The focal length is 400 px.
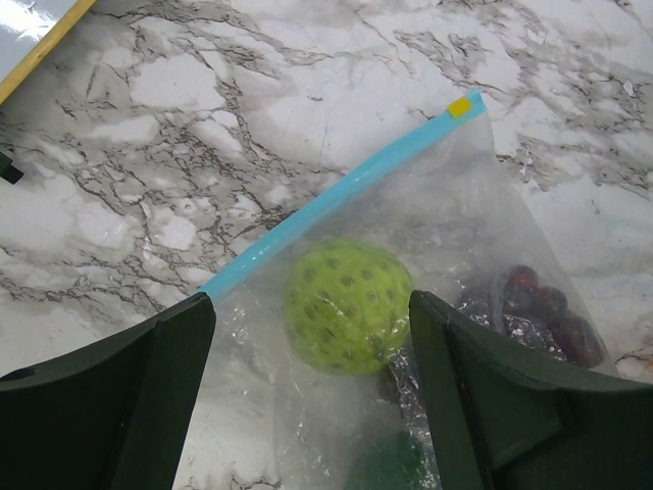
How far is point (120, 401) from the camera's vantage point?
0.268 ft

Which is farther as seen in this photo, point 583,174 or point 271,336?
point 583,174

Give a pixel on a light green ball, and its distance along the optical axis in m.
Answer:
(347,304), 0.187 m

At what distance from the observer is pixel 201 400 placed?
0.24 meters

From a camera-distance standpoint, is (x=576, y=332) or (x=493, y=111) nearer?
(x=576, y=332)

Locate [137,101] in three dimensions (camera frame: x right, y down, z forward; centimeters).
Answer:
(-12.5, -9.6, 25.6)

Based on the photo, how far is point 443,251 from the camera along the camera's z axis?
0.907 ft

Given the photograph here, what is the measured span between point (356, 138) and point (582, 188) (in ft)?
0.57

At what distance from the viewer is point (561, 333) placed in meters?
0.21

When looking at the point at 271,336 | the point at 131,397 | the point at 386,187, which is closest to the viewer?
the point at 131,397

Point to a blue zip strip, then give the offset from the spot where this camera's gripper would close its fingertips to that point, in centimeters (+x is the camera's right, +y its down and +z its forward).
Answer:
[337,195], offset (1.1, -5.0, 8.3)

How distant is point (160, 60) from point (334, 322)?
0.21m

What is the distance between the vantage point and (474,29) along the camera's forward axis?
11.73 inches

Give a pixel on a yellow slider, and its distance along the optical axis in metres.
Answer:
(459, 107), 0.255 metres

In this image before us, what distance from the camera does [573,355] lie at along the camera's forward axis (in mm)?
210

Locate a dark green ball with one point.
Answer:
(398, 464)

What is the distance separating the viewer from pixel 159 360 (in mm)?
100

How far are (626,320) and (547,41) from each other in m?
0.22

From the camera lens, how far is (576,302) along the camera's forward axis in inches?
11.21

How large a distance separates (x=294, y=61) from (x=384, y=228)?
130 mm

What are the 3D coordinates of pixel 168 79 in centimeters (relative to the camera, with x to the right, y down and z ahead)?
(-10.6, -11.2, 26.0)
